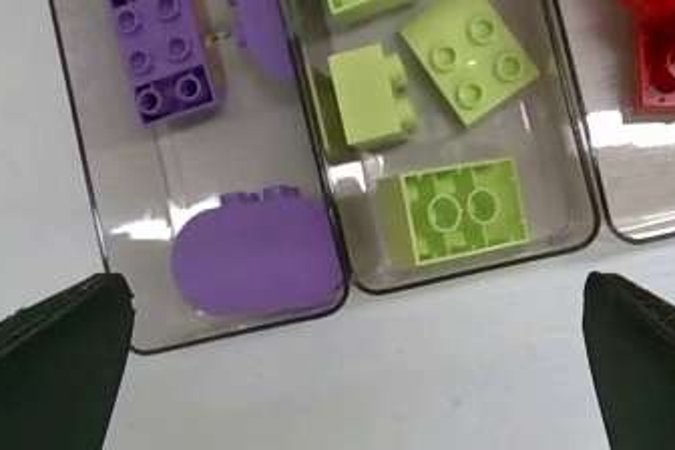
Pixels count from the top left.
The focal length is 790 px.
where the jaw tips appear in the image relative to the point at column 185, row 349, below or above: Above
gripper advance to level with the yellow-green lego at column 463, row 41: 5.3 inches
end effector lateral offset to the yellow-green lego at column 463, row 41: Right by 1.4 inches
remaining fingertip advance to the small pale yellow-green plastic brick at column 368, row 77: 4.7 inches
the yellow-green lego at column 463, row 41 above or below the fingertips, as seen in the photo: Above
